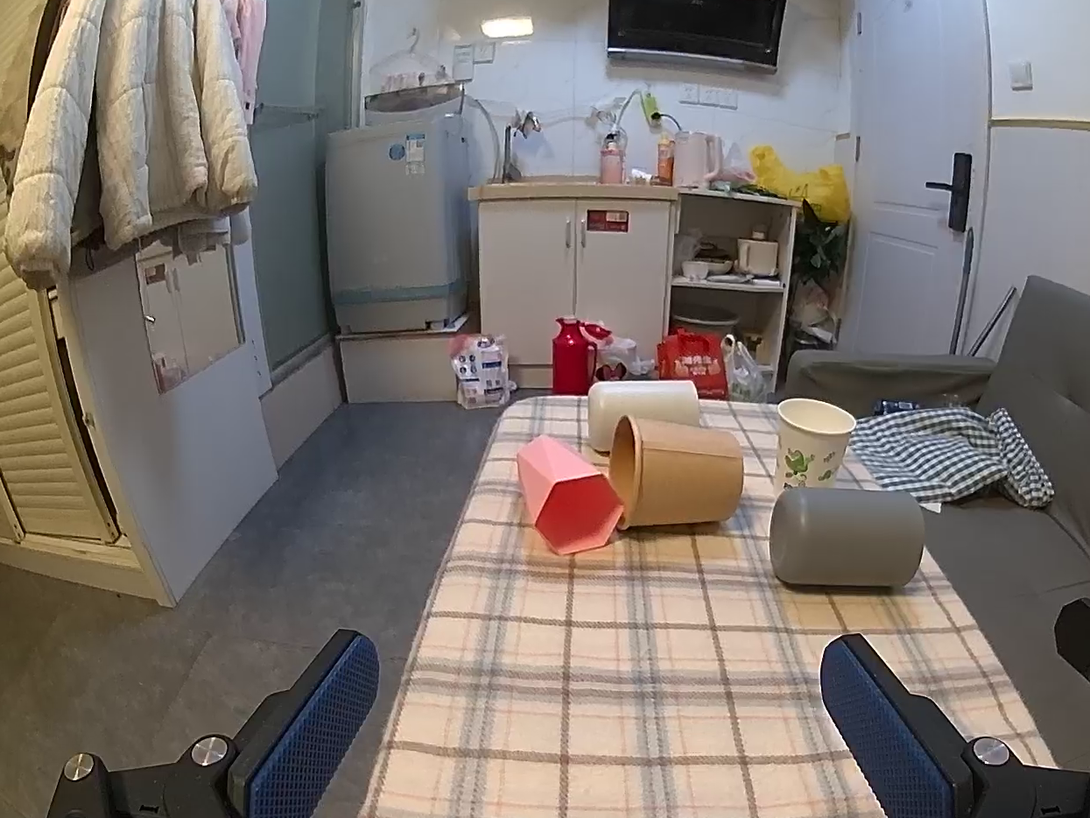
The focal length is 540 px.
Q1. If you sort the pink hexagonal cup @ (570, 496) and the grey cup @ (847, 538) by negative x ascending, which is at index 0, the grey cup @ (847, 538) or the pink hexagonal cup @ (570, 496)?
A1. the grey cup

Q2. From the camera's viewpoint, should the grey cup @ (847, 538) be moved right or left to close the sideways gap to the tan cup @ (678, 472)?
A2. left

